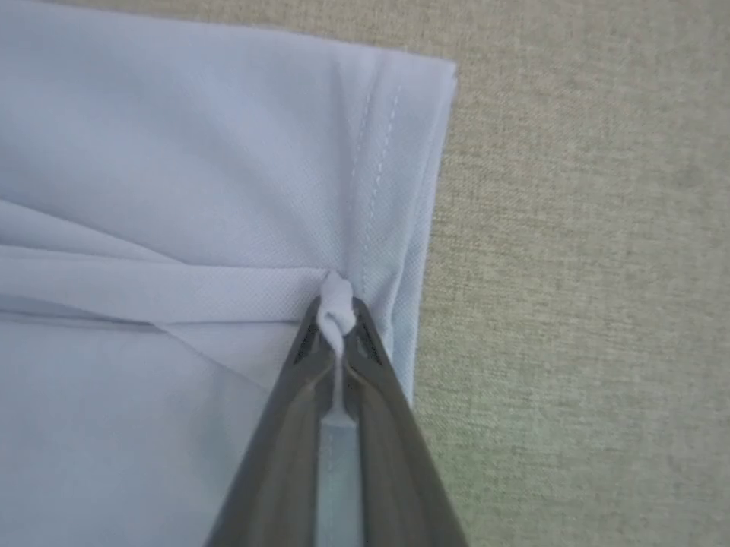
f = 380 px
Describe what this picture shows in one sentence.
Two dark gripper fingers pinch a bit of pale bluish-white folded cloth lying on a beige-grey woven surface.
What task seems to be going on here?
Gripping cloth, perhaps to fold or unfold it
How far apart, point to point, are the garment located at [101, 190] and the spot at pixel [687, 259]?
around 16.9 centimeters
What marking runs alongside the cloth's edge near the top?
A line of stitching
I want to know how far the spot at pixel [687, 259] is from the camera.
around 11.4 centimeters
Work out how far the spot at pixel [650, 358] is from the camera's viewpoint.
around 11.2 centimeters
